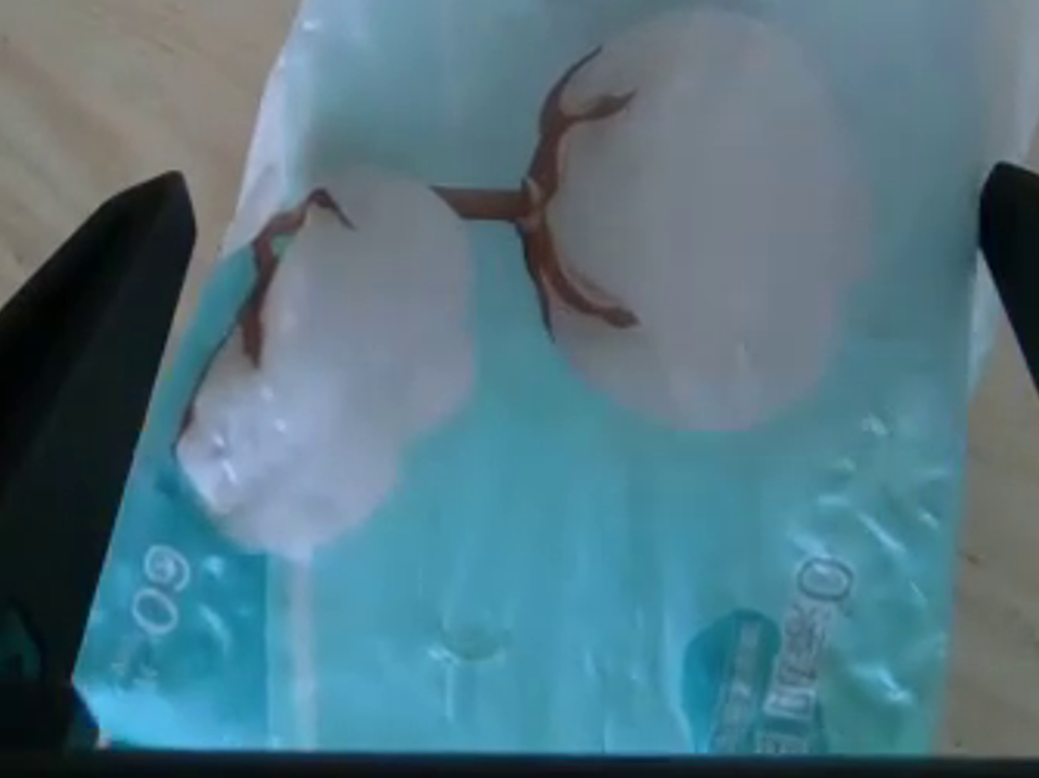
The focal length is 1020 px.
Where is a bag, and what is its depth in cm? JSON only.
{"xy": [544, 488], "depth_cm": 12.1}
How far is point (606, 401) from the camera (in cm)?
12.0
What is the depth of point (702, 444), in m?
0.119
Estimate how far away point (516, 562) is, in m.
0.120
